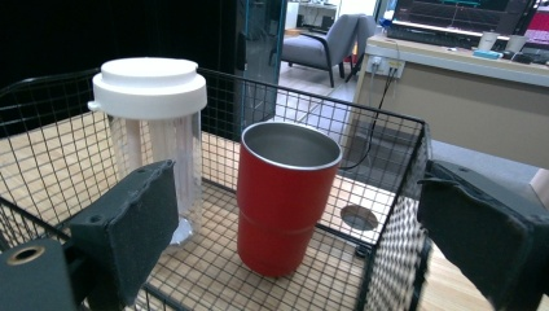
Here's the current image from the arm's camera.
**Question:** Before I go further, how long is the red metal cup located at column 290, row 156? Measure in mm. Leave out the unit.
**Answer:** 144

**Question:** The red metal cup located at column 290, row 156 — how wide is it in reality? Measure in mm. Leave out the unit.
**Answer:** 75

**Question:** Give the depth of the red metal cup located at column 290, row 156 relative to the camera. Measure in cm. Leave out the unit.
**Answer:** 27.9

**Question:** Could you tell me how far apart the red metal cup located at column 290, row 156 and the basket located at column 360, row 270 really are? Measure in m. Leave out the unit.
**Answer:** 0.145

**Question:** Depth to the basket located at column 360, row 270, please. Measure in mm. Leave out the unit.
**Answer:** 299

